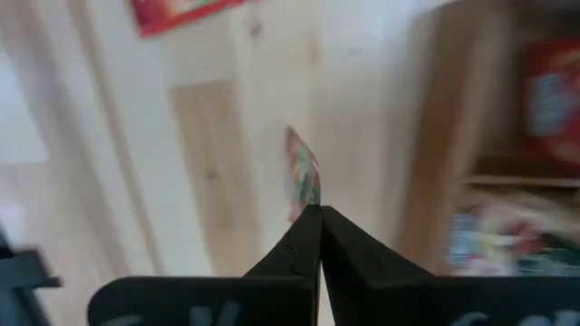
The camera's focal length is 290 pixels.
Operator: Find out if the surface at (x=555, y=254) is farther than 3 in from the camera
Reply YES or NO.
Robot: YES.
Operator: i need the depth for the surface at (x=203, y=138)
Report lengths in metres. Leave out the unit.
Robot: 0.177
